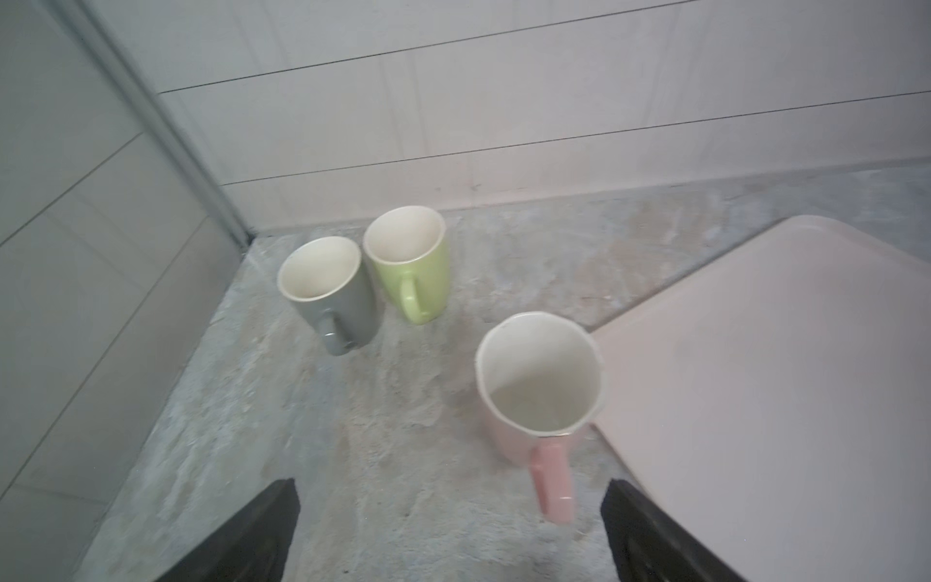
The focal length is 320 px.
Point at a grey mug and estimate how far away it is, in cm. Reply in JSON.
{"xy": [325, 277], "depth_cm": 35.0}
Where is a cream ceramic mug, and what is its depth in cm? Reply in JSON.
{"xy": [538, 356], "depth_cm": 26.3}
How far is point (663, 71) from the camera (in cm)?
39.8
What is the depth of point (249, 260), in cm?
50.1
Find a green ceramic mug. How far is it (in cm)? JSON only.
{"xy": [405, 245], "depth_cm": 36.4}
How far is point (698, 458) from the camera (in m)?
0.263
